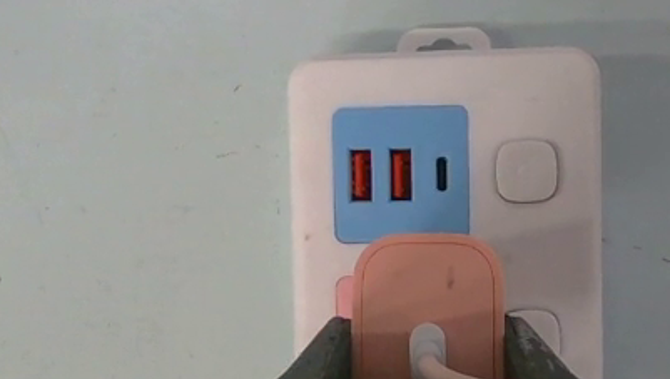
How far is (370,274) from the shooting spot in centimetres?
12.7

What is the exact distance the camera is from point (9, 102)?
0.234 m

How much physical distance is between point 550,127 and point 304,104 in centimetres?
6.1

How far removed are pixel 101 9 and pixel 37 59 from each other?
25 millimetres

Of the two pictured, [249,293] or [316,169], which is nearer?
[316,169]

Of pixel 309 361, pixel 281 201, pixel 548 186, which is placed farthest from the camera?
pixel 281 201

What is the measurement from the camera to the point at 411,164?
179 millimetres

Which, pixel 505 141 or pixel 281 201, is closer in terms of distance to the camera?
pixel 505 141

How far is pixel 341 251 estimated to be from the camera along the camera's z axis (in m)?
0.182

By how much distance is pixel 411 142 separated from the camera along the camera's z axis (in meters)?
0.180

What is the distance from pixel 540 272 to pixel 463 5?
0.083m

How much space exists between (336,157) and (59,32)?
0.103 m

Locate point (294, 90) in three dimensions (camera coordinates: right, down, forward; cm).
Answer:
(-0.9, -2.4, 18.6)

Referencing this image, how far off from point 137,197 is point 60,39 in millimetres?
53

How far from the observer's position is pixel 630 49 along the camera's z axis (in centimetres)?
20.0

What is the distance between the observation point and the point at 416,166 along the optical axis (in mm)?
179

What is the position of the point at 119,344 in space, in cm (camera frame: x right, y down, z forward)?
(-6.4, 4.7, 22.4)

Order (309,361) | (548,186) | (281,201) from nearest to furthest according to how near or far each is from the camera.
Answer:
(309,361) < (548,186) < (281,201)

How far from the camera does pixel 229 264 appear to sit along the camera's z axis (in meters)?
0.219

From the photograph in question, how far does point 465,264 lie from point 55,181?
149 mm

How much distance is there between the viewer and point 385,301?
12.6 cm

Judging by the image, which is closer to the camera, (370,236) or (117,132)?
(370,236)

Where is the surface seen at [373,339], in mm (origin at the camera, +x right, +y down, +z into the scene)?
(7, 27, 125)
